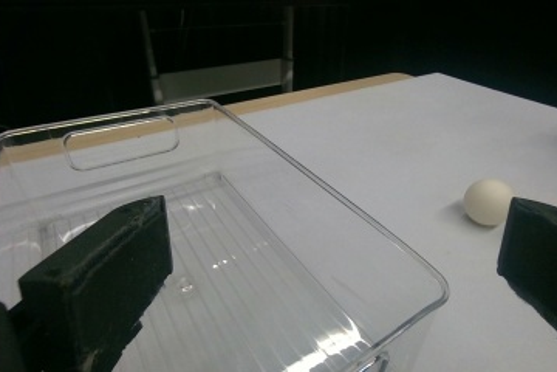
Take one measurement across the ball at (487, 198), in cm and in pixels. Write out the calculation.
Actual span ≈ 4.2 cm
Edge pixels: (479, 224), (494, 179)
Span in pixels = √((494 − 479)² + (224 − 179)²) = 47 px
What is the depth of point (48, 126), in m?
0.26
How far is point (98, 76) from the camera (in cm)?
116.7
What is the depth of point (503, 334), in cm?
21.1
